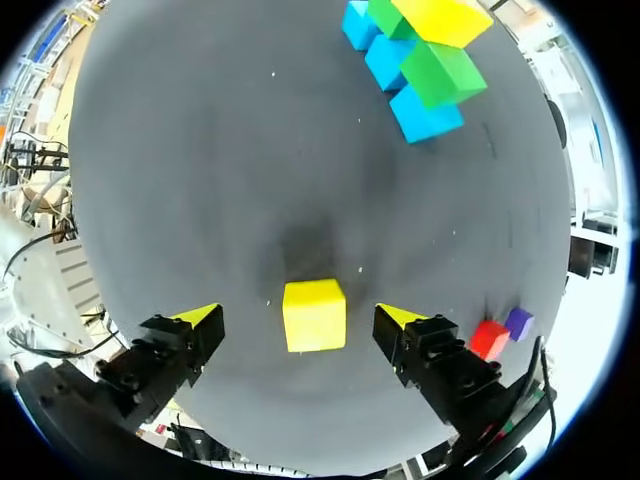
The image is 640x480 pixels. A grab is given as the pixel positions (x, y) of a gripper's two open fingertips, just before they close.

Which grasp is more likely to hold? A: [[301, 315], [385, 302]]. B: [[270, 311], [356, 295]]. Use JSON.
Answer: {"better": "B", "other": "finger_hits_object"}

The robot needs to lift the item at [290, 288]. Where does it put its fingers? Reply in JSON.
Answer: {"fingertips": [[267, 307], [356, 300]]}

